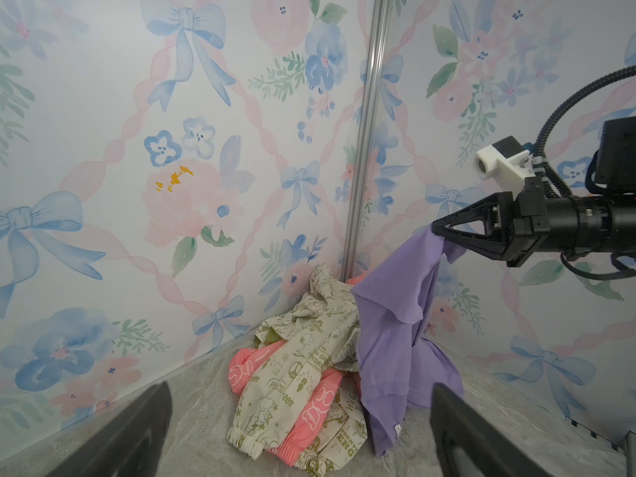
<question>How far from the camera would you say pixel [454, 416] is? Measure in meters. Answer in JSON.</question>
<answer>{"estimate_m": 0.08}</answer>
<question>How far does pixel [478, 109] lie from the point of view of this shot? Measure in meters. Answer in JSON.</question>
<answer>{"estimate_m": 0.66}</answer>
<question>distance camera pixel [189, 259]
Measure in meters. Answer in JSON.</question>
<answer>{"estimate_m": 0.57}</answer>
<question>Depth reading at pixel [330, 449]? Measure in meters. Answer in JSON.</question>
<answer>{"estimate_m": 0.44}</answer>
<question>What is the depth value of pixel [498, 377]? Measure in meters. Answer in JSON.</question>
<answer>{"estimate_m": 0.75}</answer>
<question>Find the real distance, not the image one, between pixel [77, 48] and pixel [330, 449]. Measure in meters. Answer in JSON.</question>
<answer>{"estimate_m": 0.69}</answer>
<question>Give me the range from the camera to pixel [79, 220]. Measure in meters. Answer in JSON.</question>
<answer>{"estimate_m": 0.41}</answer>
